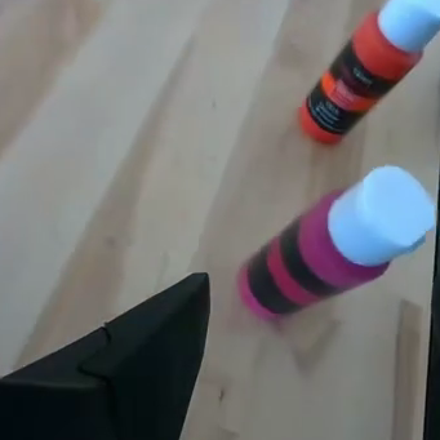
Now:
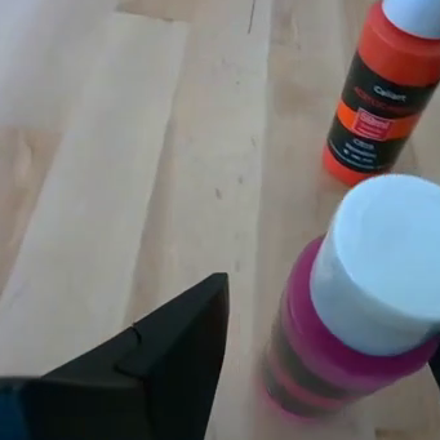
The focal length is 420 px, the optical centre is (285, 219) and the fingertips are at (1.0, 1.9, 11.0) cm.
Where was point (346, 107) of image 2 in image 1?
[329, 76]
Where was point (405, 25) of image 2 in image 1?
[389, 34]
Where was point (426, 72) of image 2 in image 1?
[391, 72]
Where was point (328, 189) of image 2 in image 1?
[296, 134]
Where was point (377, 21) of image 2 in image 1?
[371, 24]
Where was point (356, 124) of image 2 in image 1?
[332, 91]
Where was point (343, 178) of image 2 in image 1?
[310, 130]
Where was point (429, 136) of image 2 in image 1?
[379, 118]
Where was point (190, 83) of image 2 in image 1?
[216, 12]
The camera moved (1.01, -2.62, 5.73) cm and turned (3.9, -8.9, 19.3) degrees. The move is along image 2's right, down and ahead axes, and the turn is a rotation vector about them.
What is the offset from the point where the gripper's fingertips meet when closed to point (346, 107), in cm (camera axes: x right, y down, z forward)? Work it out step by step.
Same point in image 1: (329, 76)
Lens distortion: small
With the camera's turn undone = (329, 76) rotated by (-3.9, 8.9, -19.3) degrees = (348, 87)
Shift in y = 87 − 107 = -20 px
Pixels from centre = 87 − 219 = -132 px
Depth = (focal length × move down − pixels from centre × move ahead) / shift = (420 × (-2.62) − (-132) × 5.73) / (-20) = (-1100.4 − (-756.36)) / (-20) = -344.04 / (-20) = 17.2 cm
Right of the camera = (x − centre x) × depth / focal length = (346 − 285) × 17.2 / 420 = 2.5 cm
Down from the camera = (y − centre y) × depth / focal length = (107 − 219) × 17.2 / 420 = -4.6 cm
Offset = (right, down, depth) − fingertips = (2.5, -4.6, 17.2) − (1.0, 1.9, 11.0) = (1.5, -6.5, 6.2) cm
Between the fingers? no
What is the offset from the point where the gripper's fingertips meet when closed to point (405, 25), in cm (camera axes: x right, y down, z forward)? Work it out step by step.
Same point in image 1: (389, 34)
Lens distortion: small
With the camera's turn undone = (389, 34) rotated by (-3.9, 8.9, -19.3) degrees = (391, 25)
Shift in x = 391 − 405 = -14 px
Pixels from centre = 391 − 285 = 106 px
Depth = (focal length × move right − pixels from centre × move ahead) / shift = (420 × 1.01 − 106 × 5.73) / (-14) = (424.2 − 607.38) / (-14) = -183.18 / (-14) = 13.1 cm
Right of the camera = (x − centre x) × depth / focal length = (405 − 285) × 13.1 / 420 = 3.7 cm
Down from the camera = (y − centre y) × depth / focal length = (25 − 219) × 13.1 / 420 = -6.1 cm
Offset = (right, down, depth) − fingertips = (3.7, -6.1, 13.1) − (1.0, 1.9, 11.0) = (2.7, -8.0, 2.1) cm
Between the fingers? no
